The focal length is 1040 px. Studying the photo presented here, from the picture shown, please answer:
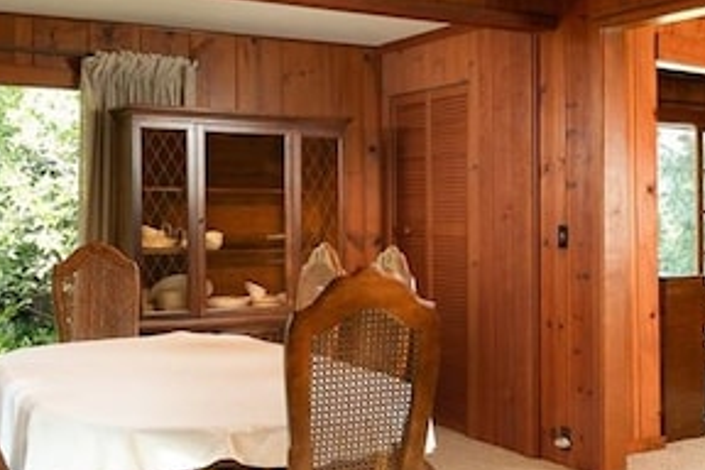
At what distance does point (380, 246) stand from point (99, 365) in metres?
3.40

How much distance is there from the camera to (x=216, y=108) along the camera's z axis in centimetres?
635

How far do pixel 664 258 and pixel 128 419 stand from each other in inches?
257

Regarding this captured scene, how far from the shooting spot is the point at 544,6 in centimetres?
518

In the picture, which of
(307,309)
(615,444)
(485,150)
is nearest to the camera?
(307,309)

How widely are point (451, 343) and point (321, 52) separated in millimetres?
2016

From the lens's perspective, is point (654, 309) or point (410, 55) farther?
point (410, 55)

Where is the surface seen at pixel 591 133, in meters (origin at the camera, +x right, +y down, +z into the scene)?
(1.16, -0.50, 5.02)

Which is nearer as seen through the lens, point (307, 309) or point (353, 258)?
point (307, 309)

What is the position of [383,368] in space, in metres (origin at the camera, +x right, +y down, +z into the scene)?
(0.07, 0.30, 2.34)

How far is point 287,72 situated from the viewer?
21.6 feet

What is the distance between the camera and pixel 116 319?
4631 mm

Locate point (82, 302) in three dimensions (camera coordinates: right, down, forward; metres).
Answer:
(-1.15, 0.30, 4.58)

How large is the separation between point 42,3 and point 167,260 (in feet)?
4.78

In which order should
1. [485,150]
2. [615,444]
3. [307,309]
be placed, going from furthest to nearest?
[485,150]
[615,444]
[307,309]

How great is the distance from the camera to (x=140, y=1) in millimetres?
5498

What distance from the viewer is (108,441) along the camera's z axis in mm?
2605

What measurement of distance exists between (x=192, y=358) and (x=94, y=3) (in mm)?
2609

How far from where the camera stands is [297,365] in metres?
2.21

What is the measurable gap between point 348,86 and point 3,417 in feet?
13.0

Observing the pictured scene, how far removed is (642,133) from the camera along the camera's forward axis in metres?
5.42

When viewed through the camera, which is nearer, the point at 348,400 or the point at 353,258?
the point at 348,400

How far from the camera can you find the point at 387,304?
2.25m
